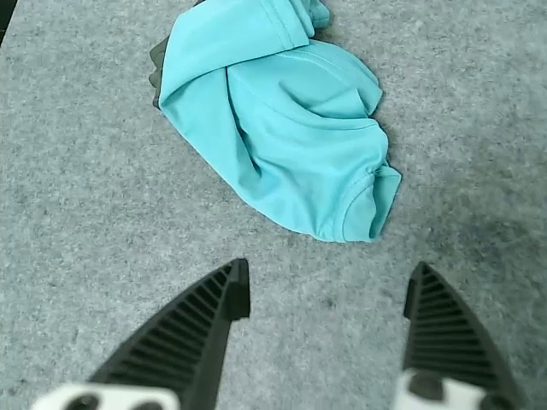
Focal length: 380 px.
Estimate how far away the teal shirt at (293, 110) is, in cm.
28.9
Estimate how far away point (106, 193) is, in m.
0.35
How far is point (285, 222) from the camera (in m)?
0.28
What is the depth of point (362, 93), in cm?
28.9
